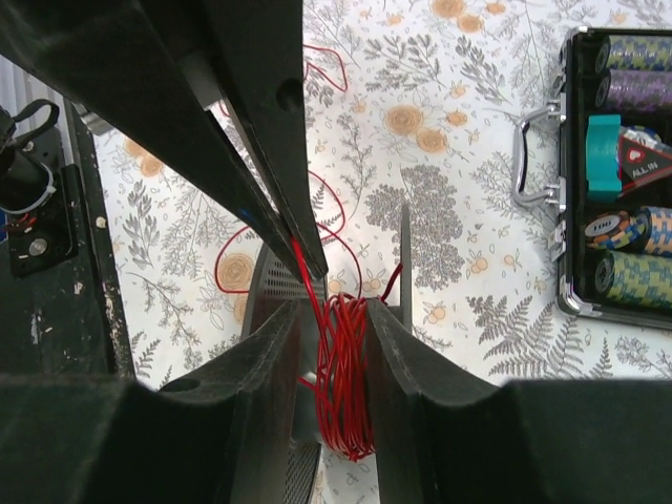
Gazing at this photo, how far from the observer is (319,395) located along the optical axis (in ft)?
0.625

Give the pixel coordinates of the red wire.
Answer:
(347, 368)

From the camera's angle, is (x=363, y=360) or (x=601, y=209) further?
(x=601, y=209)

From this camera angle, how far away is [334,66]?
0.486 m

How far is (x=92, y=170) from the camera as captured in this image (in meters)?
0.479

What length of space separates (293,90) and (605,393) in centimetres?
9.8

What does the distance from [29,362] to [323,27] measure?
0.494 metres

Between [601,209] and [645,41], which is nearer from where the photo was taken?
[601,209]

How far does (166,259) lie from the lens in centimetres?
41.3

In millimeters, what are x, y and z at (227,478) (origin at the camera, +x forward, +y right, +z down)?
(61, -16, 33)

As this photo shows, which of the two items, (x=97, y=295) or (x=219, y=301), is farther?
(x=97, y=295)

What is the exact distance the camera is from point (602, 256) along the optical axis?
1.063ft

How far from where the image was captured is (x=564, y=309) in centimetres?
31.9

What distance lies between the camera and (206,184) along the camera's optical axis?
0.115 metres

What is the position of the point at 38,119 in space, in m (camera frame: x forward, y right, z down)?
(0.525, -0.384, -0.177)

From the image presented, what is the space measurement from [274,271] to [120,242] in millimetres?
312

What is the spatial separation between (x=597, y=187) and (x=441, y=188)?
0.132 m

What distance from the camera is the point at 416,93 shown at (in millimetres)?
453
